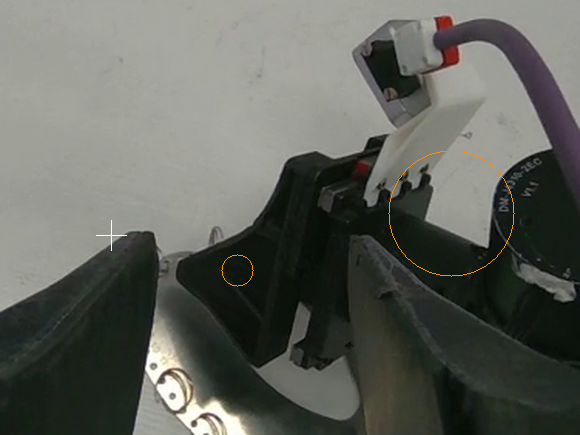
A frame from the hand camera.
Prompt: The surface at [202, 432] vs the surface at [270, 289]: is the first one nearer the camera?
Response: Nope.

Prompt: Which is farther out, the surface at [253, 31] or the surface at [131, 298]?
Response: surface at [253, 31]

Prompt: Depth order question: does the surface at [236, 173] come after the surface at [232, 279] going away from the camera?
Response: Yep.

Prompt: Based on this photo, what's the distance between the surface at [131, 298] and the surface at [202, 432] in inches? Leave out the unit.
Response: 10.7

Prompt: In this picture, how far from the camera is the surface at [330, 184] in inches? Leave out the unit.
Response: 10.9

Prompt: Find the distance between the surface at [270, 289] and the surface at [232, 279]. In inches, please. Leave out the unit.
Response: 1.5

